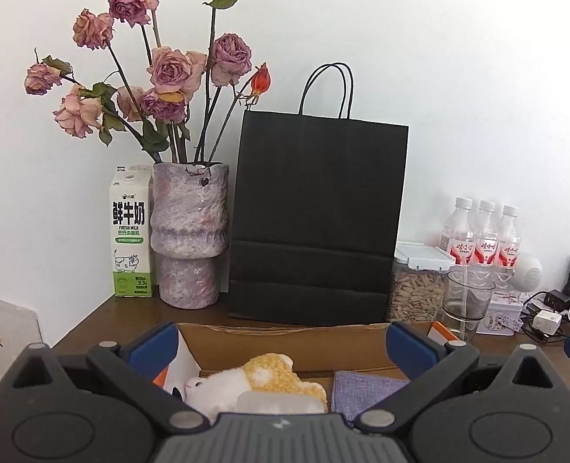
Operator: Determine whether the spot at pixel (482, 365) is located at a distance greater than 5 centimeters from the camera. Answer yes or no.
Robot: Yes.
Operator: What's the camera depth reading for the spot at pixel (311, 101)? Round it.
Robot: The depth of the spot at pixel (311, 101) is 56 centimeters.
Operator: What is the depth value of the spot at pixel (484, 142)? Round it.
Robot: In this image, the depth of the spot at pixel (484, 142) is roughly 56 centimeters.
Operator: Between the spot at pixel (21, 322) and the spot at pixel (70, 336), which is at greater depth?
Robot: For the spot at pixel (21, 322) versus the spot at pixel (70, 336), the deeper object is the spot at pixel (21, 322).
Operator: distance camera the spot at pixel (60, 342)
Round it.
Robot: The distance between the lens and the spot at pixel (60, 342) is 37 centimeters.
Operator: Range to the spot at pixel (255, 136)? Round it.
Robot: The spot at pixel (255, 136) is at a depth of 48 centimeters.
